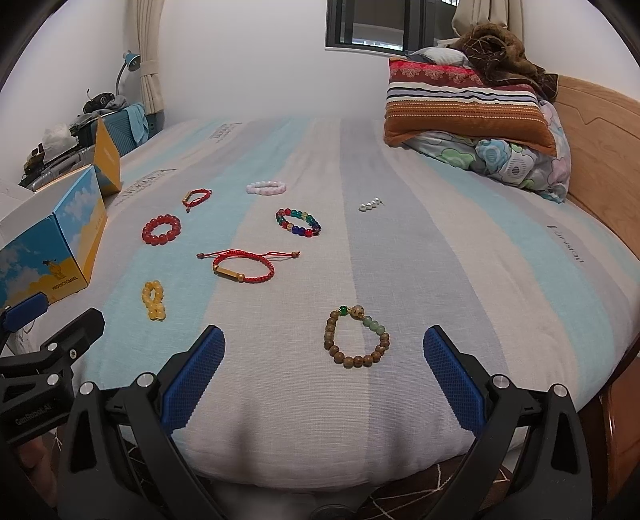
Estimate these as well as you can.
Query: If you measured from the camera, would point 181,202 or point 369,379 be closer?
Result: point 369,379
Query: If you measured from the camera, would point 473,276 or point 265,221 be closer?
Result: point 473,276
Query: If you measured from the camera, would point 297,180 or point 298,433 be closer?
Result: point 298,433
Query: Give the depth of point 319,179 relative to the camera.
Result: 50.6 cm
Query: Not the pixel distance, the real one: how far is point 181,202 from point 369,379?
Result: 43.4 cm
Query: How far apart, point to point, are point 473,276 and point 319,179?
Result: 36.3 cm
